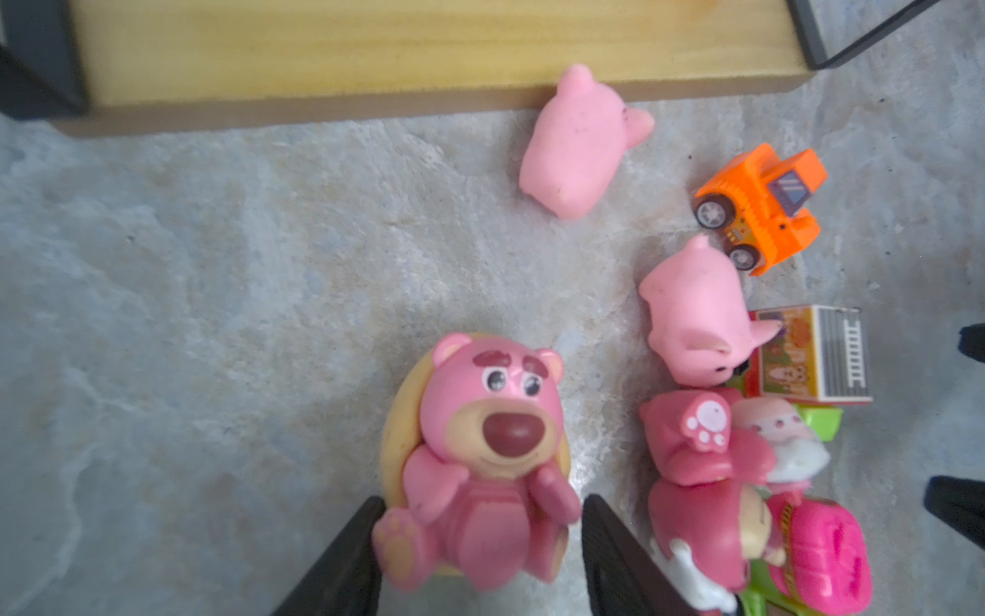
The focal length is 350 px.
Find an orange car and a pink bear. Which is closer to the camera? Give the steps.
Orange car: at (760, 208), depth ≈ 13.3 cm
Pink bear: at (495, 437), depth ≈ 7.6 cm
Depths: 7.6 < 13.3
Closer to the camera: pink bear
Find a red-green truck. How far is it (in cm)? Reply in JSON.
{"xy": [809, 352], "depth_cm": 10.9}
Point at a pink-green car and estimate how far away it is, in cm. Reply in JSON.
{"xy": [821, 555], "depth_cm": 10.4}
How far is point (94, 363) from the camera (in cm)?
8.7
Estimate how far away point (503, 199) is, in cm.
12.4
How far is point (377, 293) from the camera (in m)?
0.108
